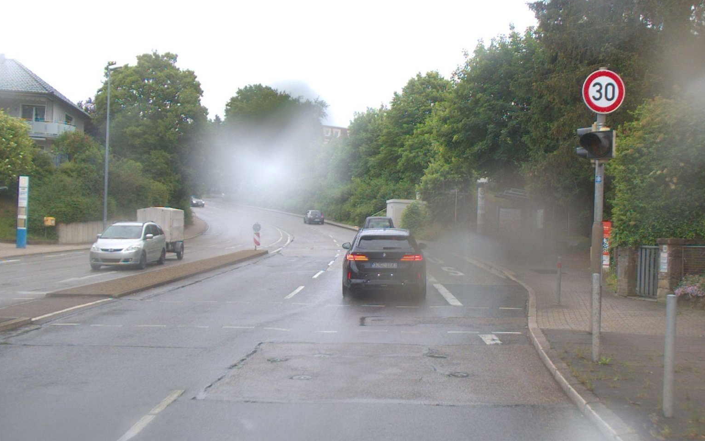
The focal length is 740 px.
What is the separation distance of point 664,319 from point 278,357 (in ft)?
23.3

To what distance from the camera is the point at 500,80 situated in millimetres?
38792

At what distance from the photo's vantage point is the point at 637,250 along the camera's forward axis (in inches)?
640

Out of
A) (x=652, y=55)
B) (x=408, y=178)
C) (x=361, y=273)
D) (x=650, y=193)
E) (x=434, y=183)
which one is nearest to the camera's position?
(x=652, y=55)

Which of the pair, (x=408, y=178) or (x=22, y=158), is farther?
(x=408, y=178)

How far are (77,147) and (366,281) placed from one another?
128 feet

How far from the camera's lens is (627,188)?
55.3 ft

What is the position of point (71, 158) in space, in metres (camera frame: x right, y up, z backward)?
(-18.41, 3.91, -49.60)

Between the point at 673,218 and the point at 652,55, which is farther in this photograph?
the point at 673,218

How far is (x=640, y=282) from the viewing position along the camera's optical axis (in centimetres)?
1624

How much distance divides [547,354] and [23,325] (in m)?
7.97

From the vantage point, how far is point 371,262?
50.7ft

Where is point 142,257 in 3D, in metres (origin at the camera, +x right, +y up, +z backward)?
(-7.38, -1.25, -26.36)

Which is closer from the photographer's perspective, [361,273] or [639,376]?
[639,376]

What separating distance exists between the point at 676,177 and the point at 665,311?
13.6 ft

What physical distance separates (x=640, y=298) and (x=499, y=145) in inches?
1037

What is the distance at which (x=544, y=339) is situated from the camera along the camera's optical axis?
1007 cm

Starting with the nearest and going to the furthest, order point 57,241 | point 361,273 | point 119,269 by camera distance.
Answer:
point 361,273, point 119,269, point 57,241

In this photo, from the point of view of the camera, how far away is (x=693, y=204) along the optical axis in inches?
646

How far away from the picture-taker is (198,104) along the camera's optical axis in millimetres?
60210

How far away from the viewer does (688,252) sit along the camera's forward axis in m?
14.6

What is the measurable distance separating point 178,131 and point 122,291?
43.8 meters

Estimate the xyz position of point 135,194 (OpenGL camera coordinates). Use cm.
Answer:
(-1473, 167, -5115)
